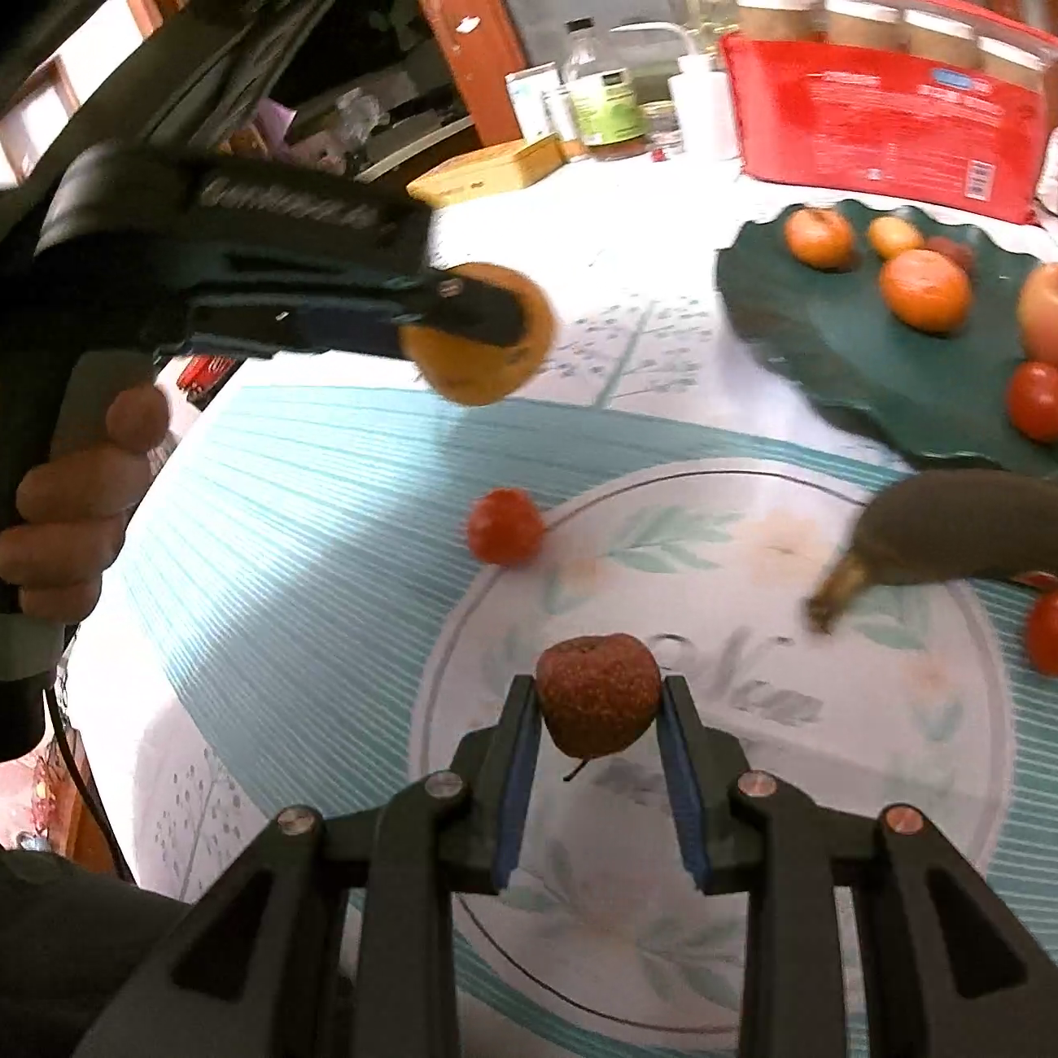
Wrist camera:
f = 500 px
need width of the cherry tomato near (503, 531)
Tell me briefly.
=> The cherry tomato near (503, 531) has a width of 2.8 centimetres.
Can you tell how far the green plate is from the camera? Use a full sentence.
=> Measured from the camera, the green plate is 17.3 centimetres away.
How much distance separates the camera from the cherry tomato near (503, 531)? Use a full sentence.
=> The picture puts the cherry tomato near (503, 531) at a depth of 17.1 centimetres.
